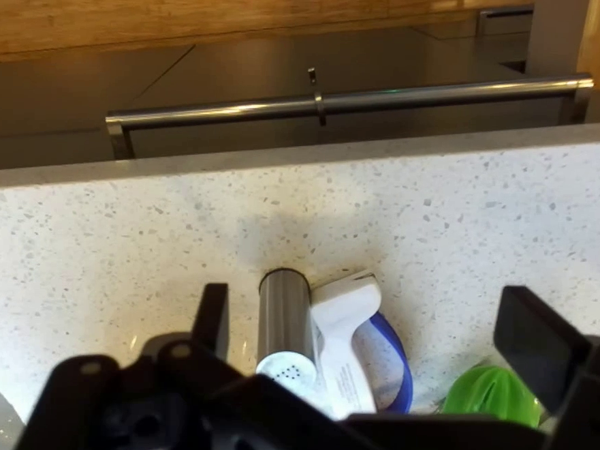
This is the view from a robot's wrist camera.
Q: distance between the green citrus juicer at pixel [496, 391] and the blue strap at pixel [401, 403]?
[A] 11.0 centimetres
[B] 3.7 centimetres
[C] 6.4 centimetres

[C]

